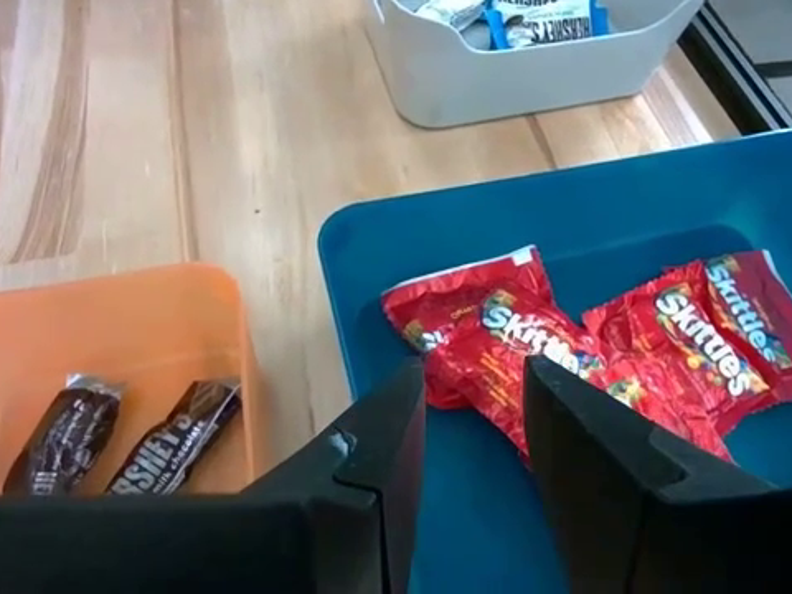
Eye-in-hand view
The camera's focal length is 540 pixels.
**to get to the dark brown-silver candy at (x=71, y=434), which way does the gripper go and how far on each axis
(in cm) Use signs: + is right and up and forward.**
(-16, -7, 8)

**What left-right shift would put the TCP in line with the blue bin at (x=626, y=216) in cm? Use signs: + is right.**
9

**What's the sideways correction so the jaws line up with the orange rectangular plastic bin at (x=146, y=329) in cm? Count right as positive.**
-13

